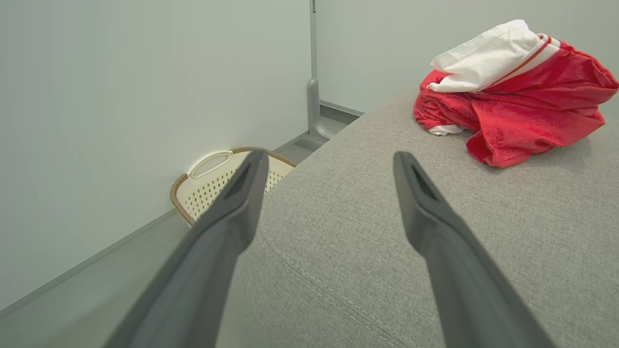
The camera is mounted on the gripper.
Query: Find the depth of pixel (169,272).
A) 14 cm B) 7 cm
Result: B
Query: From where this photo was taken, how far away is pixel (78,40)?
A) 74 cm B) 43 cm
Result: B
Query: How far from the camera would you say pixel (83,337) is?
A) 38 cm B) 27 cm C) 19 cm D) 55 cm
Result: D
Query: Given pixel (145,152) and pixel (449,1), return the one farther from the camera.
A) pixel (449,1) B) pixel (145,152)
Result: A
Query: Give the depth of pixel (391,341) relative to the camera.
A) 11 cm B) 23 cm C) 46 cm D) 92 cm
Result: B
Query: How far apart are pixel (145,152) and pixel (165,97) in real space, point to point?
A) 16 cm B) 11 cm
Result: B
